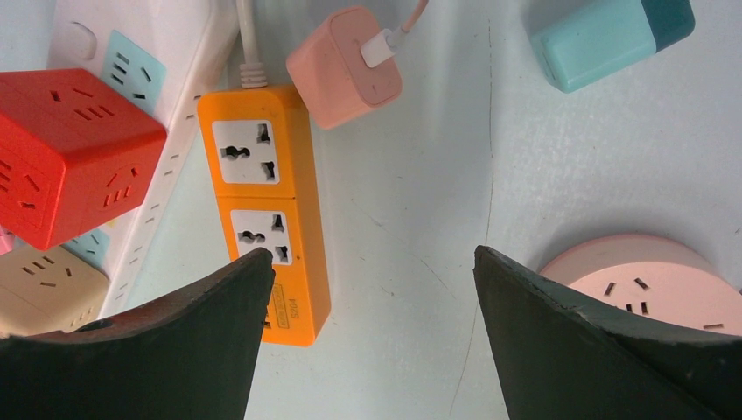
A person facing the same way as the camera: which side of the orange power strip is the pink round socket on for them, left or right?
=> Right.
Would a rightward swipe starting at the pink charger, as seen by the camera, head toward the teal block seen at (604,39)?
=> Yes.
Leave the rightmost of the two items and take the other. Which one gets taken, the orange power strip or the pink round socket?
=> The orange power strip.
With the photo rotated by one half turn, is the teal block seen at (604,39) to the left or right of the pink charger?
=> Left.
